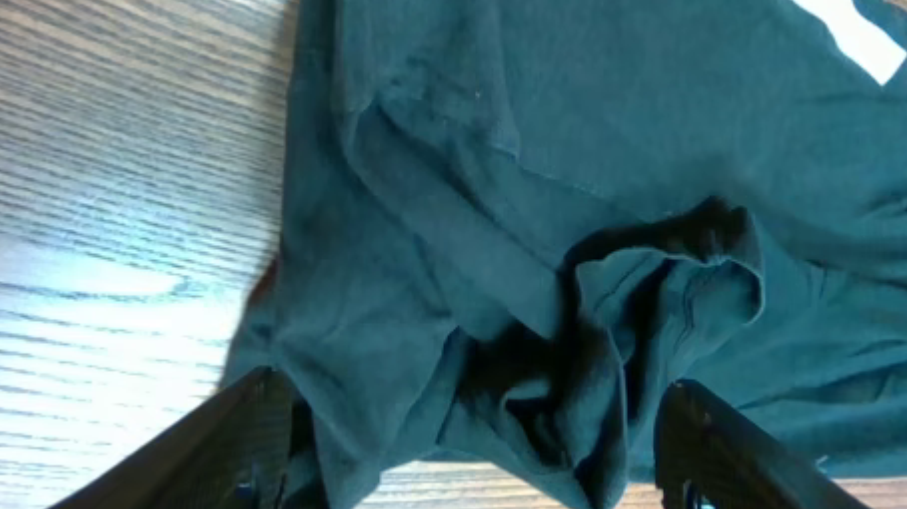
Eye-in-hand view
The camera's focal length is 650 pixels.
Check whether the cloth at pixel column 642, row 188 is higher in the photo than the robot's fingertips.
Yes.
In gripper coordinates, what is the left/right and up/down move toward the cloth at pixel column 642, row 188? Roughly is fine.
Move 0.06 m to the right and 0.04 m down.
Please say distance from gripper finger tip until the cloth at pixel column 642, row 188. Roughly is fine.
The cloth sits 0.17 m from the gripper's fingertips.
